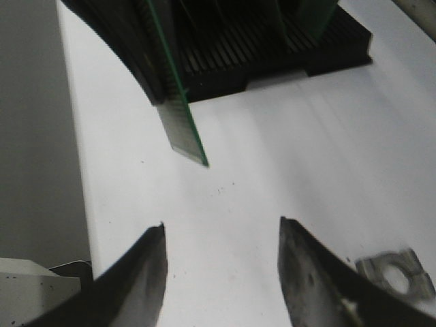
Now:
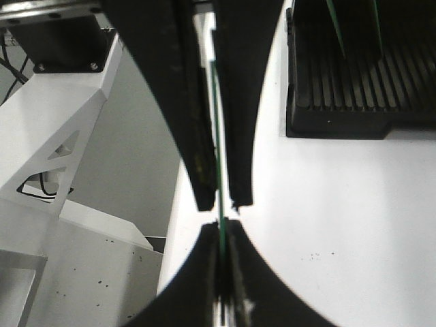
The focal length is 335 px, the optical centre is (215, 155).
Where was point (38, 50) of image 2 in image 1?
out of view
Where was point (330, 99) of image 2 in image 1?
[197, 64]
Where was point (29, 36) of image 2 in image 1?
out of view
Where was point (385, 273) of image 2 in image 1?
[273, 184]
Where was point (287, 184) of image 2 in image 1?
hidden
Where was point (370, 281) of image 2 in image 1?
[265, 193]
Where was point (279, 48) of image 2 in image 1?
hidden
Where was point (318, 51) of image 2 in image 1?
[175, 30]
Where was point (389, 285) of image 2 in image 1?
[277, 191]
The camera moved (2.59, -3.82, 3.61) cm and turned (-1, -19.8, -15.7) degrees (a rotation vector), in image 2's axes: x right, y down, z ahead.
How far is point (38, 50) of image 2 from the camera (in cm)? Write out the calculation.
Same point in image 1: out of view, so can't triangulate
Depth by eye: about 40.1 cm
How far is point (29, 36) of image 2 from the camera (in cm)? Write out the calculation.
Same point in image 1: out of view, so can't triangulate
Depth by eye: about 38.4 cm
